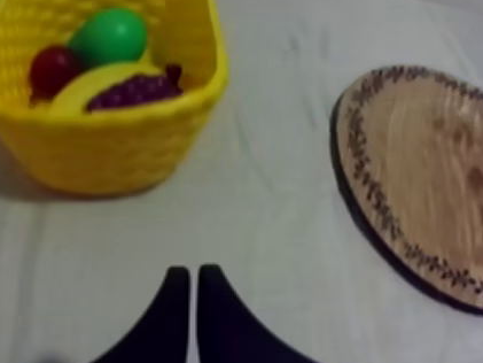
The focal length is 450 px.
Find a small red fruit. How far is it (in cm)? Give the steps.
Position in the image: (53, 67)
Edges: (31, 87), (72, 51)
Apparent size = sqrt((72 - 31)^2 + (87 - 51)^2) = 55 px
Actual size: about 5.1 cm
Depth = focal length * actual size / apparent size = 450 * 5.1 / 55 = 41.7 cm
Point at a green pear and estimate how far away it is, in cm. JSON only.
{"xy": [109, 33], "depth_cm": 39.5}
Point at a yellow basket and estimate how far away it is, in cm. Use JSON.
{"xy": [109, 149], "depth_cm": 29.3}
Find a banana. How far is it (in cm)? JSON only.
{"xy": [99, 78], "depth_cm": 35.4}
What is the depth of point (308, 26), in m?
0.527
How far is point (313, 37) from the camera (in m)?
0.513
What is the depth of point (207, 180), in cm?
37.6
